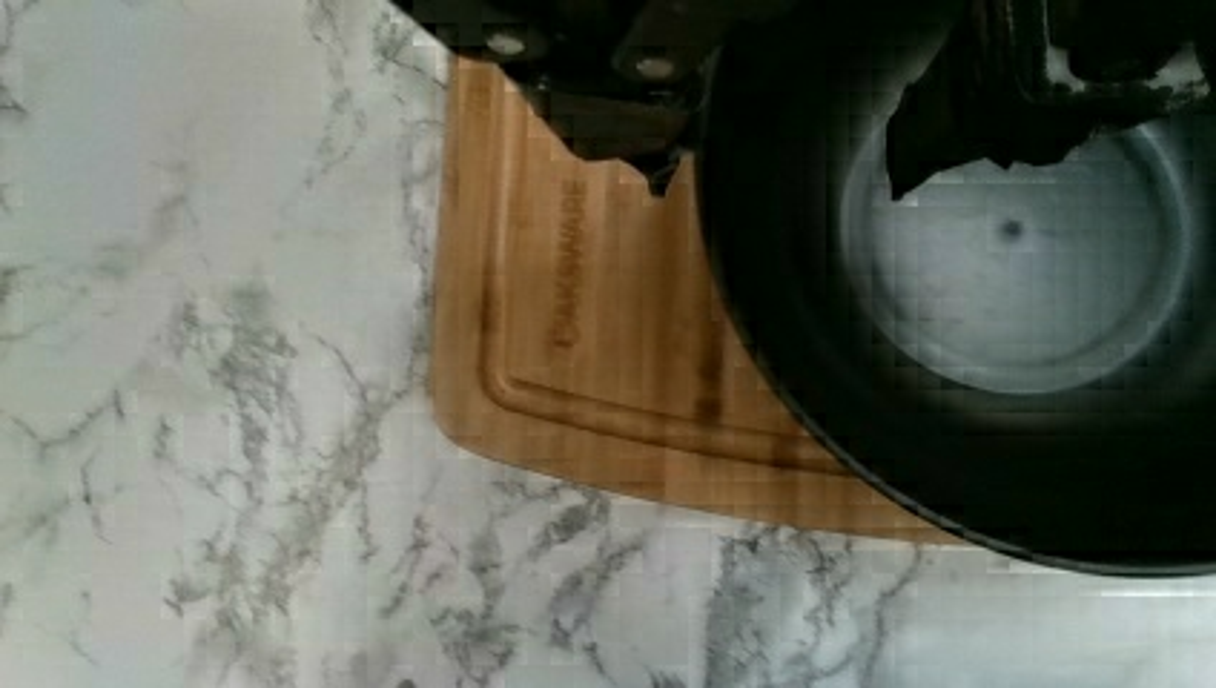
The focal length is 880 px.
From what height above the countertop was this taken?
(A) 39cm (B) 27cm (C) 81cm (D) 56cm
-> (B)
